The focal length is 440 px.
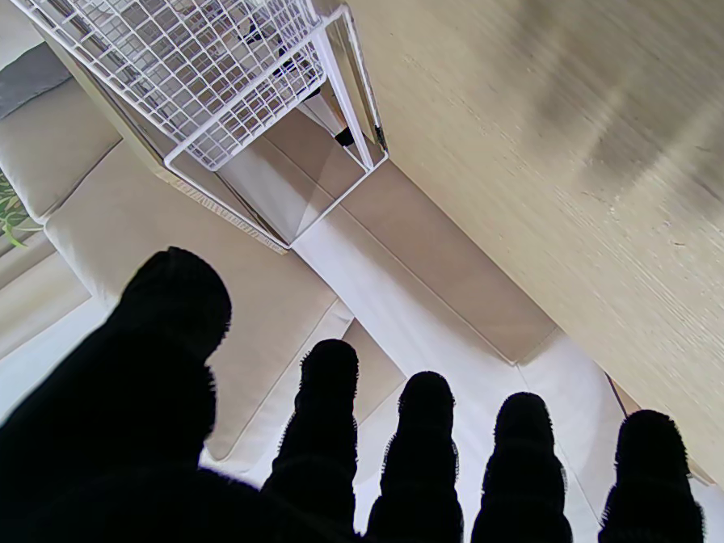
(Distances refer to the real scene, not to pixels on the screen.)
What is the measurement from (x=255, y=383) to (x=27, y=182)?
0.412m

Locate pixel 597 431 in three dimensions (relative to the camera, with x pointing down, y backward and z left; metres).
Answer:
(0.175, -0.470, -0.257)

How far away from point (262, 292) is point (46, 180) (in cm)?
33.4

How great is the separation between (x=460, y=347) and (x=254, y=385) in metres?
0.243

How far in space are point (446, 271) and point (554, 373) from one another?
16.3cm

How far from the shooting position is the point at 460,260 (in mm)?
501

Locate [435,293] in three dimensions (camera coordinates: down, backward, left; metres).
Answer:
(0.025, -0.506, -0.086)

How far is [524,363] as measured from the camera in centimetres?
48.3

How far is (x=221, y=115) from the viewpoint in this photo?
1.128ft

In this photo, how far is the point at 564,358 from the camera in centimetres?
48.0

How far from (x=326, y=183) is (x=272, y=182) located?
6.8 centimetres

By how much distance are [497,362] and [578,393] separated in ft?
0.305

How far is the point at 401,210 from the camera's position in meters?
0.518

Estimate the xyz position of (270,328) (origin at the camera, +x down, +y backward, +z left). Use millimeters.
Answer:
(69, -535, 110)

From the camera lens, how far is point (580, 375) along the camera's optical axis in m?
0.479

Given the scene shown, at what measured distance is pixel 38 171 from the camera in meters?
0.599

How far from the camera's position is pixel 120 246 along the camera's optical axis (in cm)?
56.6

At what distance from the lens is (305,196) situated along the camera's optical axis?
54.9 centimetres
